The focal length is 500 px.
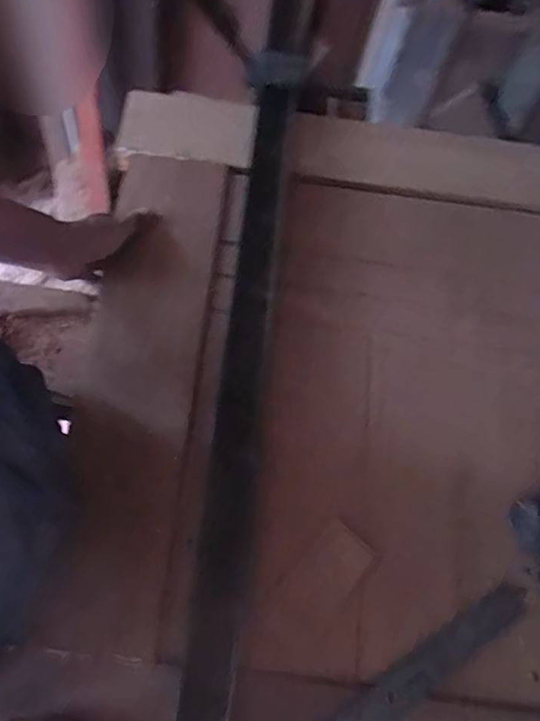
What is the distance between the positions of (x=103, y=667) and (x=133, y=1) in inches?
42.60

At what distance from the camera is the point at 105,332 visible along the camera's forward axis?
568 millimetres

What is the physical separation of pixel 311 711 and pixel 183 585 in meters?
0.169

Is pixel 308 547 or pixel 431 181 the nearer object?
pixel 308 547

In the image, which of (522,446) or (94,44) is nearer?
(522,446)

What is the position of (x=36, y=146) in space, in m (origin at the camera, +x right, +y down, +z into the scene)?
(-0.652, -0.574, 1.423)

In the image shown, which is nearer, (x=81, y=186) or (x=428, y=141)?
(x=428, y=141)

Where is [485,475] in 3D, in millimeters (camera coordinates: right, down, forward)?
(232, 131, 563)

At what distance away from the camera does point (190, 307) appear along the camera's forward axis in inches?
23.47

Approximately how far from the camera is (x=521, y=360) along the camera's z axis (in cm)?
60.9

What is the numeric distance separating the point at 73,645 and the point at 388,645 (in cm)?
30.1

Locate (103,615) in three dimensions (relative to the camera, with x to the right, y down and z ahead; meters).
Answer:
(-0.164, 0.251, 0.444)

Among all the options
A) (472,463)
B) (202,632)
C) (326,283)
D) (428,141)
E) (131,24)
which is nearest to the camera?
(202,632)

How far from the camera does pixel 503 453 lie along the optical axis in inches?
22.72

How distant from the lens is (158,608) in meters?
0.457

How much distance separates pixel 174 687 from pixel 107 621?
0.293ft

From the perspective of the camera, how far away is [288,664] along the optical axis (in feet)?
1.483

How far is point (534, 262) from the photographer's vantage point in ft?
2.690

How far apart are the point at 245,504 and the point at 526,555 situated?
0.943 feet

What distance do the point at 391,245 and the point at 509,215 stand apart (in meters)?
0.174

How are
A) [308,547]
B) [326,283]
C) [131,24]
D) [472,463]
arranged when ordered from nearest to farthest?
[308,547], [472,463], [326,283], [131,24]

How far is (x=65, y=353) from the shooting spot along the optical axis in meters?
0.612

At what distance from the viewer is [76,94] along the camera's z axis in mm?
1099
